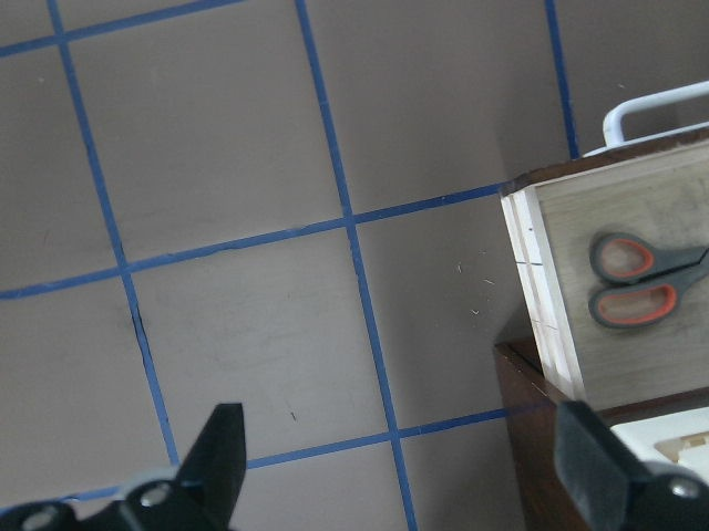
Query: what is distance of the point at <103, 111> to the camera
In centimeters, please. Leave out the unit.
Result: 52.5
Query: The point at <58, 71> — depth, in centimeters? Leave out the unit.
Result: 52.2
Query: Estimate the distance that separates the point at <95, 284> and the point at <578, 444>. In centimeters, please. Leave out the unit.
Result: 52.6
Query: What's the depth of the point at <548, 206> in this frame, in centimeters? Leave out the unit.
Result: 41.0
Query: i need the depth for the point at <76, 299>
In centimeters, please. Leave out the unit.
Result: 54.0
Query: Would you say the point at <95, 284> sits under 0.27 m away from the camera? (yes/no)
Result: No.
